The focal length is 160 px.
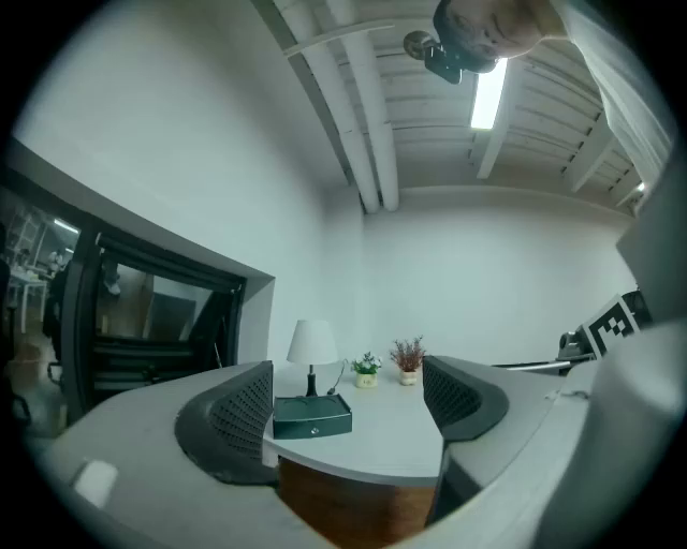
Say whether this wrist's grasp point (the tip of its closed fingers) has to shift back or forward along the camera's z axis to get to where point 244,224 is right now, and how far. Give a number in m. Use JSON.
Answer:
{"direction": "forward", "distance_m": 0.631}

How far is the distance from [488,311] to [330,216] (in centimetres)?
183.4

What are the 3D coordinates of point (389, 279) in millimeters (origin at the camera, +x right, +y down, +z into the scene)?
(423, 42, 1533)

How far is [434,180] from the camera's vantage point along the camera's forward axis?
4.938 feet

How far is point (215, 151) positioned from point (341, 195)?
1.356m

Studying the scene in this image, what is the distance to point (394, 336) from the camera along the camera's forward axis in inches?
54.68

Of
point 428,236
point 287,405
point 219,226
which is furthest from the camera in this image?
point 428,236

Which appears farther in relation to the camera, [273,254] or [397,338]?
[397,338]

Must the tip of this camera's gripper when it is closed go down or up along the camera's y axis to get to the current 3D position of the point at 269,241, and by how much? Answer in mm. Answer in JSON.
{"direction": "up", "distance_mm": 257}

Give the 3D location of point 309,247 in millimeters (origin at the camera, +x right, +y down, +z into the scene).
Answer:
(-310, -244, 1380)

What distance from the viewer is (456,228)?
1.428m

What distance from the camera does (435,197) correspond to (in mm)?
1576

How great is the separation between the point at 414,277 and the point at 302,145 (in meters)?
1.609

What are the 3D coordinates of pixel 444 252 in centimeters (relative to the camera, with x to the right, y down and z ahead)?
(96.6, -21.9, 142.1)

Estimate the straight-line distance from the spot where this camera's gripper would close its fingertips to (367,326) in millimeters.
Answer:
1454

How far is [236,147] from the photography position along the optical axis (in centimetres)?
63.4

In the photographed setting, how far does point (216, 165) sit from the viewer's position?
548mm

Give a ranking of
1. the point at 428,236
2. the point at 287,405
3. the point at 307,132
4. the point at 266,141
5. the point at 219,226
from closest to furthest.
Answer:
the point at 287,405, the point at 219,226, the point at 266,141, the point at 307,132, the point at 428,236

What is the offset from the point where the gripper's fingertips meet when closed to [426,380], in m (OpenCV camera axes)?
(0.039, 0.008, -0.031)

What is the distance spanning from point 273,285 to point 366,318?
922mm

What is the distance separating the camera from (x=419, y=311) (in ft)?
4.512

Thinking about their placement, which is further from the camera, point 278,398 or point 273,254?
point 273,254

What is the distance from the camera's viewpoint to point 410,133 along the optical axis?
49.54 inches

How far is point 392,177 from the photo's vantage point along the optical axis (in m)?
1.278

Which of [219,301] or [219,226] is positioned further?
[219,301]

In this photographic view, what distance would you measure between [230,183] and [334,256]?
1.060 m

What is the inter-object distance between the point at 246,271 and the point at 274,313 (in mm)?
304
